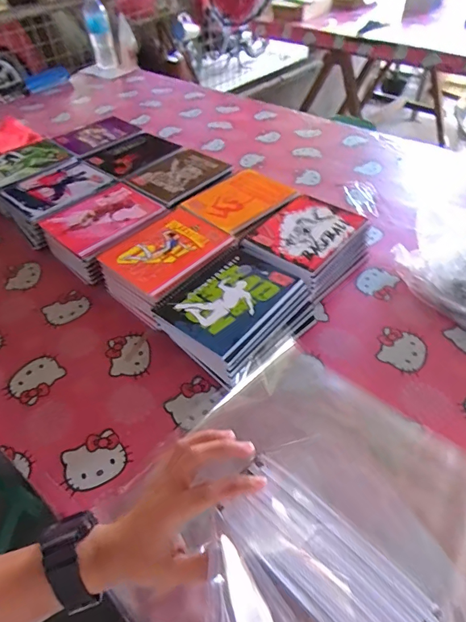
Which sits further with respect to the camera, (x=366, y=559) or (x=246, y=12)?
(x=246, y=12)

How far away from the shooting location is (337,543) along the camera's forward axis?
290mm

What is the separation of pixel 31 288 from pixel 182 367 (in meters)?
0.364

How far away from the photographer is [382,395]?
1.919 ft

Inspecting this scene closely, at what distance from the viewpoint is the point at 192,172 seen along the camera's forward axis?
0.907 metres

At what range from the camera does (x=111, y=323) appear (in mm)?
697

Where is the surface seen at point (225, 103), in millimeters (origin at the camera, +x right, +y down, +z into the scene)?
(-26, -717, 1403)

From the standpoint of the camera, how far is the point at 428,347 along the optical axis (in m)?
0.649

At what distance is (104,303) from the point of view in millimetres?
730

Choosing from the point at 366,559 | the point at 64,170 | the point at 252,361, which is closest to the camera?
the point at 366,559

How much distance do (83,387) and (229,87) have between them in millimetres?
2350

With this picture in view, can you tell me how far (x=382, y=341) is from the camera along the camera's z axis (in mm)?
657

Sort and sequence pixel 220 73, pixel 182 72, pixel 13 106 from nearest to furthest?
pixel 13 106 → pixel 182 72 → pixel 220 73

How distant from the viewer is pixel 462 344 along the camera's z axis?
25.54 inches

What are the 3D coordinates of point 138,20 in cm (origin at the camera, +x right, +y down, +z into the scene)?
(-44.6, -136.8, 191.6)

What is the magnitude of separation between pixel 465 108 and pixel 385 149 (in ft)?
5.131

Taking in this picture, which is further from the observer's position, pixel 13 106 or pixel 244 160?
pixel 13 106

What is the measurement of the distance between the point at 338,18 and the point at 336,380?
97.70 inches

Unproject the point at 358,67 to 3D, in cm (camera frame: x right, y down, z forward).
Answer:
(71.8, -138.7, 232.0)

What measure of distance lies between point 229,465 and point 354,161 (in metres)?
0.979

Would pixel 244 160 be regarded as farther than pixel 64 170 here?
Yes

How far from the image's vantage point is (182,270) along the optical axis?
68.6 cm

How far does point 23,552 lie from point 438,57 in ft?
7.599
